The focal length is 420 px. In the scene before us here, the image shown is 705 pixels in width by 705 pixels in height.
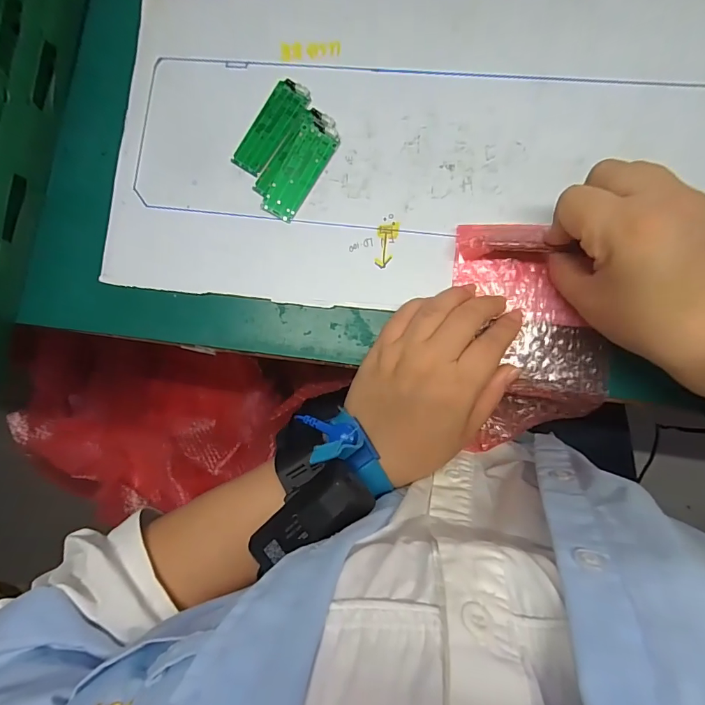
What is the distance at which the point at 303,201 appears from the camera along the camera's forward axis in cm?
30.5

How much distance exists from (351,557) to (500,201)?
0.810 feet

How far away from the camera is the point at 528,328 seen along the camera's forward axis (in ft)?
0.918

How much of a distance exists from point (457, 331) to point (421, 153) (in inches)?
5.49

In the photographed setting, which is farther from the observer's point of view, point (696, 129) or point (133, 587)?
point (696, 129)

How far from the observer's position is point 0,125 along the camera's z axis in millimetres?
284

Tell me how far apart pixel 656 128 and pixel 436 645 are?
0.331 m

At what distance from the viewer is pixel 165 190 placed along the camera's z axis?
0.318m

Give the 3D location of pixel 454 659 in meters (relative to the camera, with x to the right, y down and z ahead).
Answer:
(0.032, 0.096, 0.130)

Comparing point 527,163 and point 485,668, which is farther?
point 527,163

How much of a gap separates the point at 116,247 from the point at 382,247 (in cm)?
20.4

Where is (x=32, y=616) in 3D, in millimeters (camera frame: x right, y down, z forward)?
(-172, 142, 224)

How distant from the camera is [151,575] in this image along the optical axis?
0.245m

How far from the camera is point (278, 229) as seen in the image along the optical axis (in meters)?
0.305

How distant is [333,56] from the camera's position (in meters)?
0.308

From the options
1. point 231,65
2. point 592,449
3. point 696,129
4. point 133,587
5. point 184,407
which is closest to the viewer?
point 133,587

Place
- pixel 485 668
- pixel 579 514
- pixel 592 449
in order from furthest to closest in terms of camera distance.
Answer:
pixel 592 449 > pixel 579 514 > pixel 485 668

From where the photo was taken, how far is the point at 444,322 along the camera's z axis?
25.0 cm

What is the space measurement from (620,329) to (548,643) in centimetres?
15.9

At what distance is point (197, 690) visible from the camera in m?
0.132

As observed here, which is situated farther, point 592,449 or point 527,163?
point 592,449

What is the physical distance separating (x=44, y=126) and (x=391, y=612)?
398 mm

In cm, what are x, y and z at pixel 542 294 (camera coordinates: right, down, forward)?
(12.8, -3.9, 28.1)
